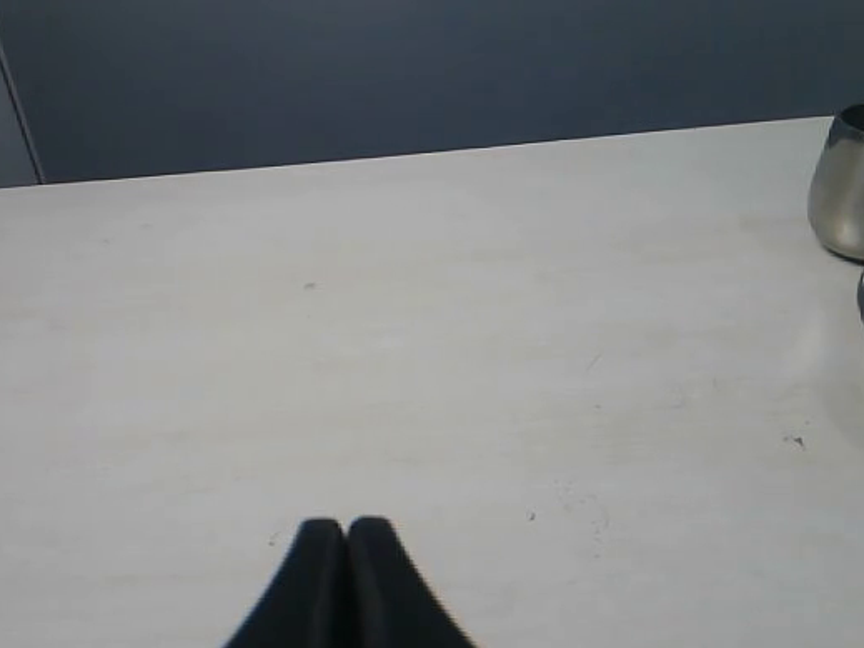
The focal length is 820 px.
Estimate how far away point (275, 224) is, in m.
0.615
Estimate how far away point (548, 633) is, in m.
0.306
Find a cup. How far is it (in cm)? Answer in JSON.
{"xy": [844, 184], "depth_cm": 48.9}
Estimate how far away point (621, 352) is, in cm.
44.9
